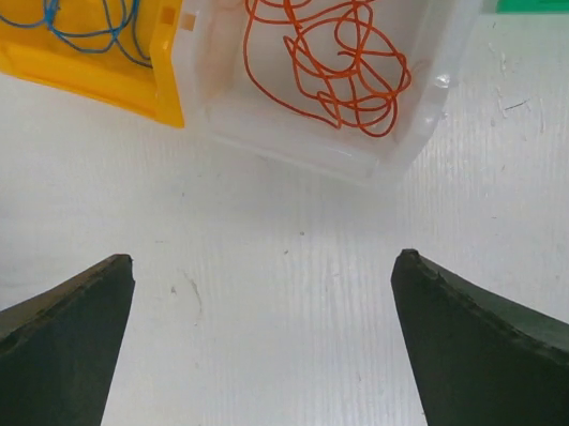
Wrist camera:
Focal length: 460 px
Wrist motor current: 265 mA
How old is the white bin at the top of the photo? I can't tell its age from the photo.
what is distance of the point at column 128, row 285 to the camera 14.1 cm
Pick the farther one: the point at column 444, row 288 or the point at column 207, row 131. The point at column 207, row 131
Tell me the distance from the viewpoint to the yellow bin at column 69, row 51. 24.7 cm
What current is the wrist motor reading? The wrist motor current reads 265 mA.
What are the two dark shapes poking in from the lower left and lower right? the gripper's fingers
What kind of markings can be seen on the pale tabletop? small dark specks and scuffs
